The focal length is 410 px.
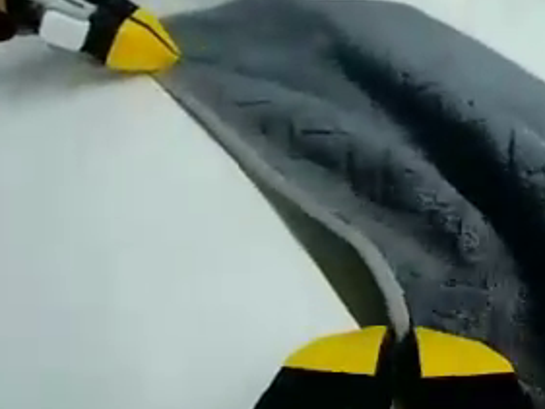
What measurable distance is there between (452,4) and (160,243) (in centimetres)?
48.9

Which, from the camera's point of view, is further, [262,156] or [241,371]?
[262,156]

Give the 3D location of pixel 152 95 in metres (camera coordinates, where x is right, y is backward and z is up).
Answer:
(-0.078, -0.246, 0.064)

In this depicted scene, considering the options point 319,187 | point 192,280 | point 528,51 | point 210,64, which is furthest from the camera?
point 528,51

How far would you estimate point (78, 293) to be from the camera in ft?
0.462

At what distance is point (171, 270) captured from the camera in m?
0.152

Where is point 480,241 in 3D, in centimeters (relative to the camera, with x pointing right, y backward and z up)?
(7.7, -14.0, -1.6)

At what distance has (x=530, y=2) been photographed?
55.0 cm

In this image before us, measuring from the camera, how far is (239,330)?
5.27 inches

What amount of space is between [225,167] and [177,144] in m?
0.033

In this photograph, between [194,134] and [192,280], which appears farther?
[194,134]

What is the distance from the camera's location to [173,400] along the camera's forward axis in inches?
4.52

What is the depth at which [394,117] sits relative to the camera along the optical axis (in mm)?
203

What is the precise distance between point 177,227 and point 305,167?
65 mm

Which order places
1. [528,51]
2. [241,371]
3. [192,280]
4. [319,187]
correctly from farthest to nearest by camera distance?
[528,51] → [319,187] → [192,280] → [241,371]

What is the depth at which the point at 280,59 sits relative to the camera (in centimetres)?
26.6

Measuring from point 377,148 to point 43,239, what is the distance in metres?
0.156

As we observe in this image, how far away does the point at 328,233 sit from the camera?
0.165 metres

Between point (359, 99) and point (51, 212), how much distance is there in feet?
0.560

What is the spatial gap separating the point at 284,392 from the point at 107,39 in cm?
23.4

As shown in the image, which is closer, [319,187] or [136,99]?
[319,187]

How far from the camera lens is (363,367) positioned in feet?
0.293

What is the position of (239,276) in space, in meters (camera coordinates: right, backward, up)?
(-0.013, -0.151, -0.026)
